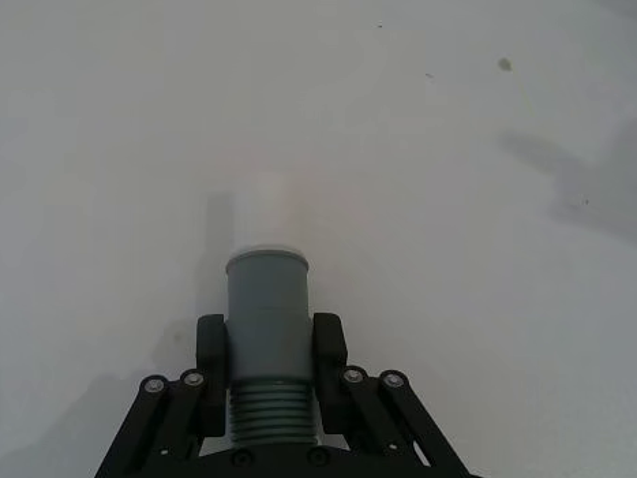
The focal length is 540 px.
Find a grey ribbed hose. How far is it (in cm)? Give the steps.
Pixel: (268, 284)
Opposite edges: (231, 348), (310, 345)
Apparent span = √((310 − 231)² + (348 − 345)²) = 79 px
Physical span ≈ 2.5 cm
Distance = focal length × physical span / apparent span = 540 × 2.5 / 79 = 17.1 cm
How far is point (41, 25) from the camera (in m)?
0.274
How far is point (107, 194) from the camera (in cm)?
22.8
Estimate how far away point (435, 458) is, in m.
0.133
